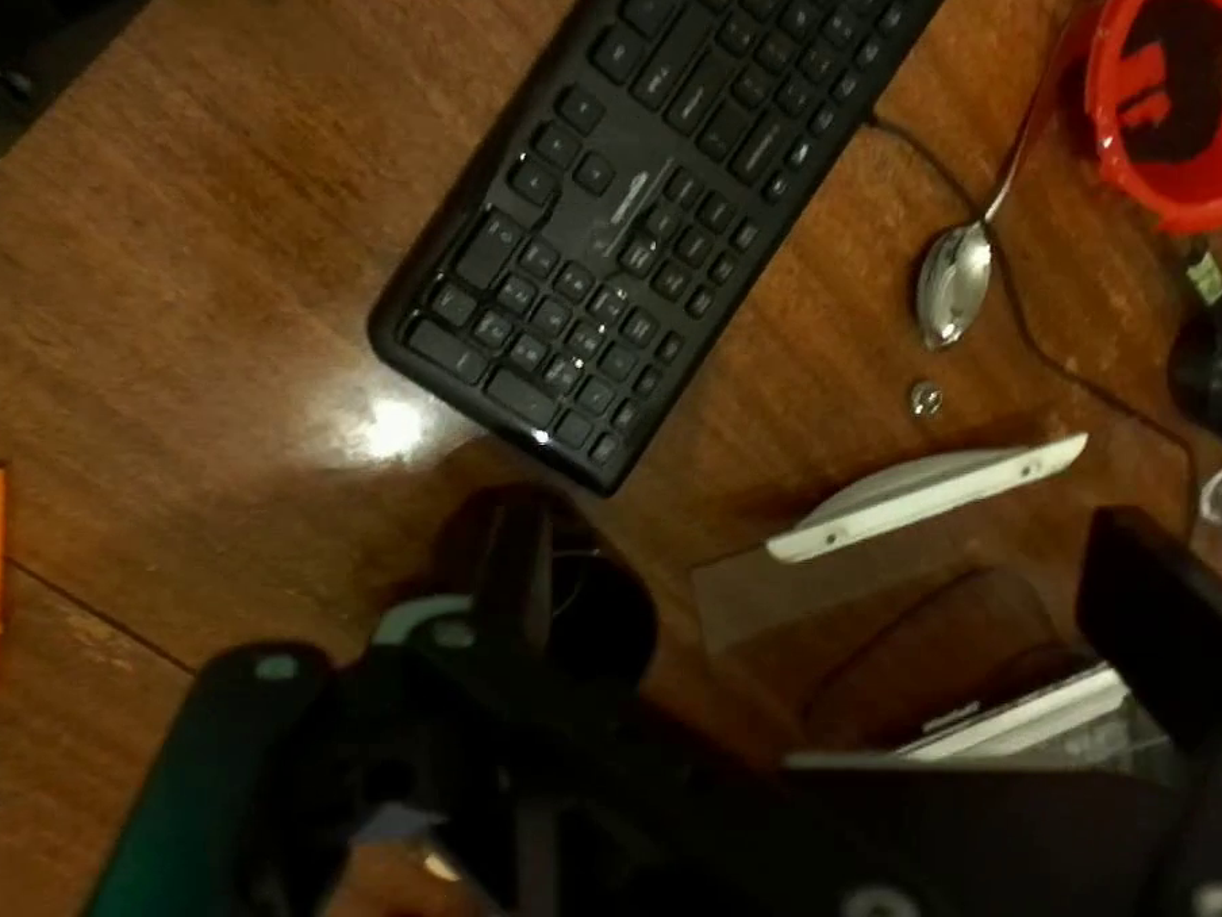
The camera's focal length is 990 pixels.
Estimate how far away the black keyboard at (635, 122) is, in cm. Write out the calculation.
Real size ≈ 13.7 cm
Edges: (541, 59), (789, 225)
Size in the image = √((789 − 541)² + (225 − 59)²) = 298 px
Depth = focal length × real size / size in the image = 990 × 13.7 / 298 = 45.5 cm
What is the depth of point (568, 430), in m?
0.457
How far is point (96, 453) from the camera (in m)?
0.417
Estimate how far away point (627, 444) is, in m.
0.470
